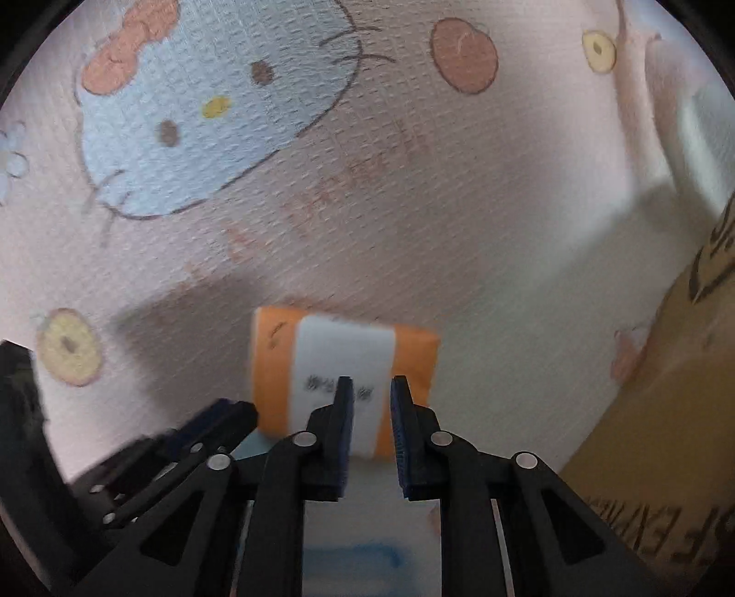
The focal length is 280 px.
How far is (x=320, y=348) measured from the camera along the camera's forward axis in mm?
151

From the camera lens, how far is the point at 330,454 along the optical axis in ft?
0.257

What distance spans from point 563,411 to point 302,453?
0.689 ft

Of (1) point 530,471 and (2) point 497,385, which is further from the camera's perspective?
(2) point 497,385

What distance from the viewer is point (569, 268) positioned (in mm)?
195

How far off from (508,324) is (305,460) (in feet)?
0.585

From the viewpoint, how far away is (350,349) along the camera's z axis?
152 millimetres

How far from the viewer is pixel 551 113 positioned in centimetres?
16.6

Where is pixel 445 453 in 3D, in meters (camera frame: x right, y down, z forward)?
(0.023, 0.043, 0.074)

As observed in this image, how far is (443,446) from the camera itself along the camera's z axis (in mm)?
77

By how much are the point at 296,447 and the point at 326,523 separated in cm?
16.3

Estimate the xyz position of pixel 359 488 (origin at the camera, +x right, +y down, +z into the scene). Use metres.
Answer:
(-0.007, 0.138, 0.185)

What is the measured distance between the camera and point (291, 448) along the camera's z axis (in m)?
0.076

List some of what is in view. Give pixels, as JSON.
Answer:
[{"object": "blue tray", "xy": [352, 563]}, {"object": "blanket", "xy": [414, 221]}]

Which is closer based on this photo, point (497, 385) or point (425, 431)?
point (425, 431)

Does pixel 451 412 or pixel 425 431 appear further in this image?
pixel 451 412

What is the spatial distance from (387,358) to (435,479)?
0.281 ft

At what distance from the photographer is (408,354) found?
5.94 inches
